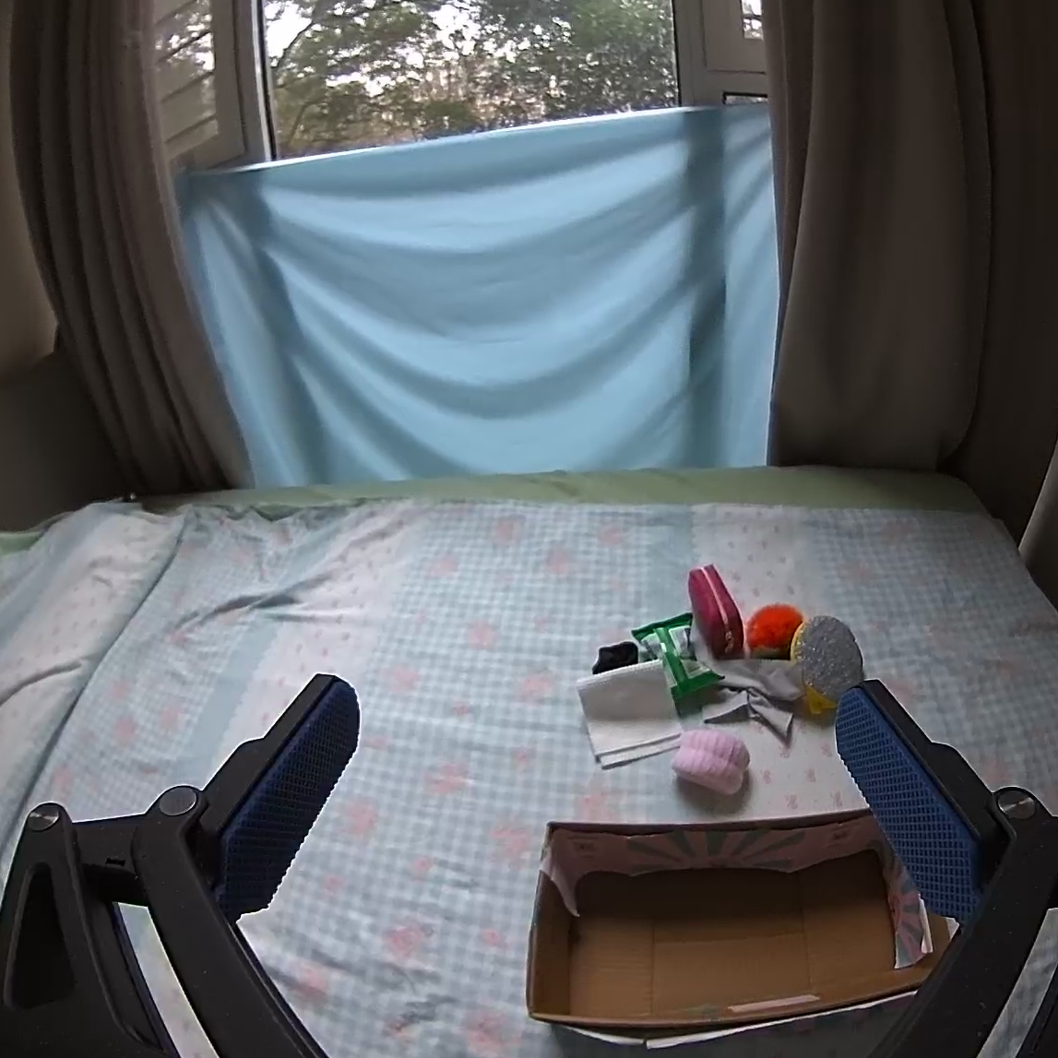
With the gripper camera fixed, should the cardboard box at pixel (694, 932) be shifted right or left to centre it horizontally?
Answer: left
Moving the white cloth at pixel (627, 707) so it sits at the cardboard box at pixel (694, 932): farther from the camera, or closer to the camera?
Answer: closer
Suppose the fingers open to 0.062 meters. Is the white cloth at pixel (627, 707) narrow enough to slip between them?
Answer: no
